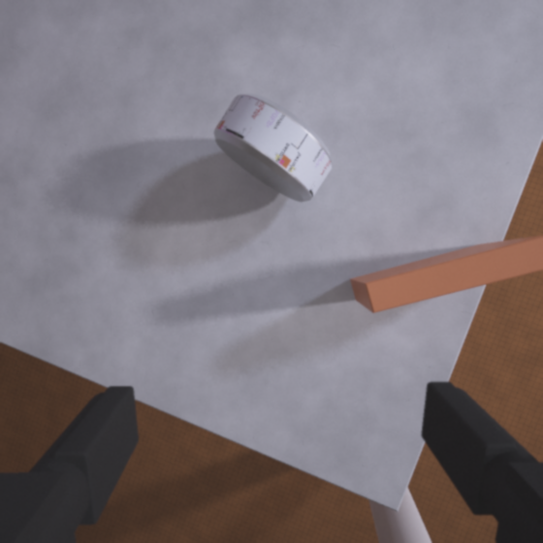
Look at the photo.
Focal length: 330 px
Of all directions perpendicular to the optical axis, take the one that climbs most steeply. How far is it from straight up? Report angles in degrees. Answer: About 83 deg.
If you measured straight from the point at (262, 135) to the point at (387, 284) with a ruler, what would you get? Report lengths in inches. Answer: About 4.6 inches.
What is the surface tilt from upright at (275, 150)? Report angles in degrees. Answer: About 72 deg.
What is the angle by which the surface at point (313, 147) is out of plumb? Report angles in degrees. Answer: About 46 deg.
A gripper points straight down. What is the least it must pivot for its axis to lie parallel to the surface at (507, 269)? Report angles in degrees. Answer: About 90 deg.
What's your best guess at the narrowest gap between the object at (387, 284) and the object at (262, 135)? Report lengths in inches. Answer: About 2.7 inches.
